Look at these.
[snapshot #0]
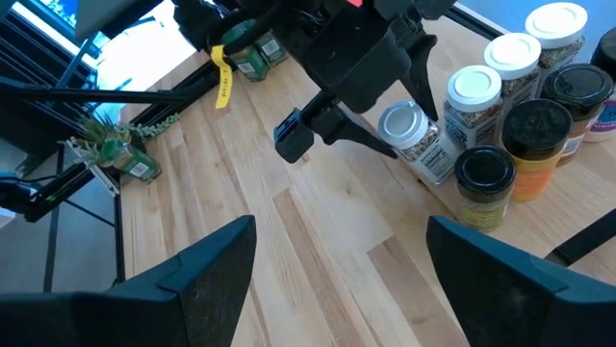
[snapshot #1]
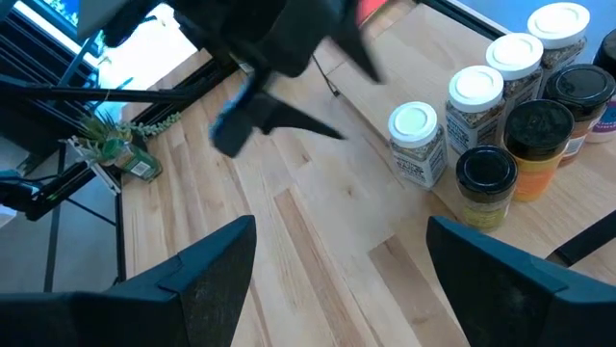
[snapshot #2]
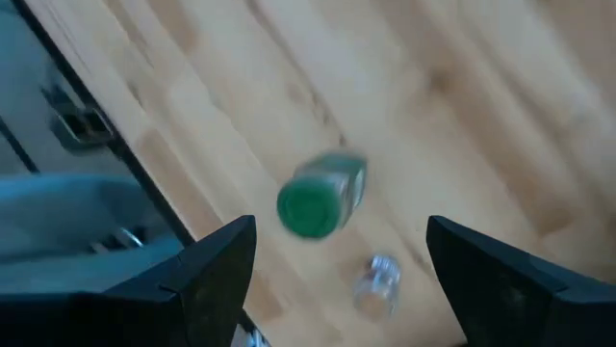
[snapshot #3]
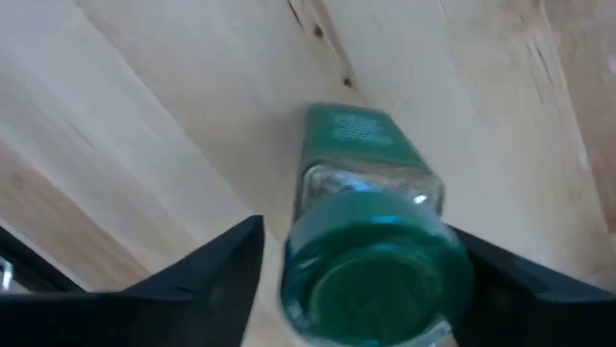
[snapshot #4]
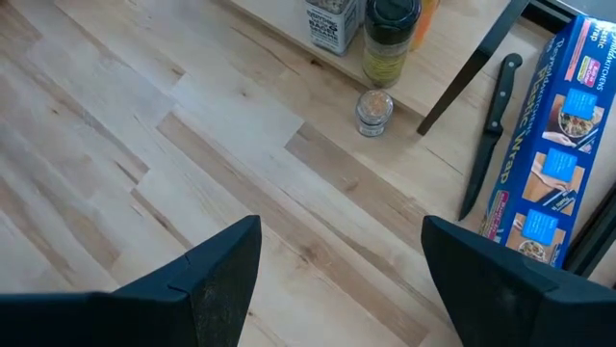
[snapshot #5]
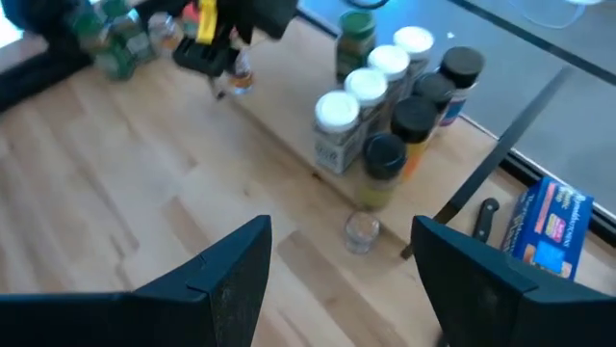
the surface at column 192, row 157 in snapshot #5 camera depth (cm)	48
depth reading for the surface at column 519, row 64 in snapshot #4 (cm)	37
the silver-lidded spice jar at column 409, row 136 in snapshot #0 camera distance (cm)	28
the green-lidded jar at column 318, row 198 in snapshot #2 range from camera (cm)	20
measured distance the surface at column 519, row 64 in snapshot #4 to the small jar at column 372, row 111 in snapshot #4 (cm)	20
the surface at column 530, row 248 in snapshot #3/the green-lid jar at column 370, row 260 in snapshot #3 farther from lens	surface at column 530, row 248 in snapshot #3
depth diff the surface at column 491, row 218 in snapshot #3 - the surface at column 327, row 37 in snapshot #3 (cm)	4
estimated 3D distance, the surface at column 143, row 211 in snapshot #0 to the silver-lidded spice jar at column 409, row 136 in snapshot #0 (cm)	57
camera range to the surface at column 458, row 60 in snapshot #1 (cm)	43
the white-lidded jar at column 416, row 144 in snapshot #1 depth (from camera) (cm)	29
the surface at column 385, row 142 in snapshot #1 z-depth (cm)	47
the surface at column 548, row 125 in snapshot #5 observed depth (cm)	140
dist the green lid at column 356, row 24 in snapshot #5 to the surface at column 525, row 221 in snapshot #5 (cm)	31
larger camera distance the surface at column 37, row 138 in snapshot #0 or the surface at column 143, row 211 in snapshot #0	surface at column 37, row 138 in snapshot #0
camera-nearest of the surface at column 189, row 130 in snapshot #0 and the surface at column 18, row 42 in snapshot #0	surface at column 189, row 130 in snapshot #0
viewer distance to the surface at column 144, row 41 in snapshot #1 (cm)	291
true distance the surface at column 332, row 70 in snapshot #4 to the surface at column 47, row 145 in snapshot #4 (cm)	41
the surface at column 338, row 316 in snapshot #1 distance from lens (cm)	39
